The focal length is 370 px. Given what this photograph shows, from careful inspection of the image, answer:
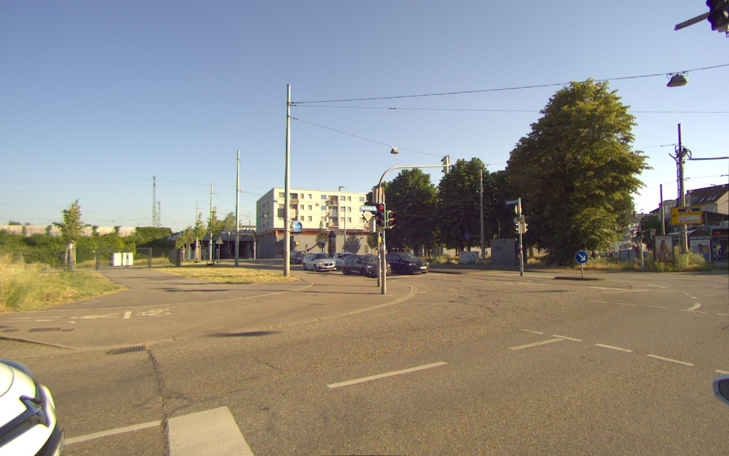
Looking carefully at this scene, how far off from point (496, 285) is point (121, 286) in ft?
48.4

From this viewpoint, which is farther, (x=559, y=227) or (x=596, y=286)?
(x=559, y=227)

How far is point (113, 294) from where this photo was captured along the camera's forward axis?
12.4 metres

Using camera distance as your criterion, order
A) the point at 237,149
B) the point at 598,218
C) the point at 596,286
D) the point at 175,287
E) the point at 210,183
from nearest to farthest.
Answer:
the point at 596,286 < the point at 175,287 < the point at 598,218 < the point at 237,149 < the point at 210,183

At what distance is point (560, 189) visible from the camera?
33.3m

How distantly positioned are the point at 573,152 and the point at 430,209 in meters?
27.3

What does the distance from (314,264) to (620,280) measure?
21636 millimetres

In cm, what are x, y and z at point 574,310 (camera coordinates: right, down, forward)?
(471, 174, 849)

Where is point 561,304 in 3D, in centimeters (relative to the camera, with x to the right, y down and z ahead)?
(500, 181, 962)

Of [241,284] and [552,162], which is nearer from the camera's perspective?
[241,284]

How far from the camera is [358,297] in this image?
39.9ft

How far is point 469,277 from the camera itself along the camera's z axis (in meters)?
18.1

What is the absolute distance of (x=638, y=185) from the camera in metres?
31.3

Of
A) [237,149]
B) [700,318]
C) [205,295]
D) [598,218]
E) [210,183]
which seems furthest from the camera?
[210,183]

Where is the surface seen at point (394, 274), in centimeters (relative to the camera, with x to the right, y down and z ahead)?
(161, 250, 2198)

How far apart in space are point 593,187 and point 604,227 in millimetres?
6146

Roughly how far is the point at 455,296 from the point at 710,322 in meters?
6.14

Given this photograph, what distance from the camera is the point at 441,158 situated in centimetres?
1890

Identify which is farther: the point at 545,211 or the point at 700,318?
the point at 545,211

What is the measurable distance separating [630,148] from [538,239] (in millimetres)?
10477

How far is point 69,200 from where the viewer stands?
3021cm

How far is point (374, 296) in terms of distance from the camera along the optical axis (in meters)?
12.2

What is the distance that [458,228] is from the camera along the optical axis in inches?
1969
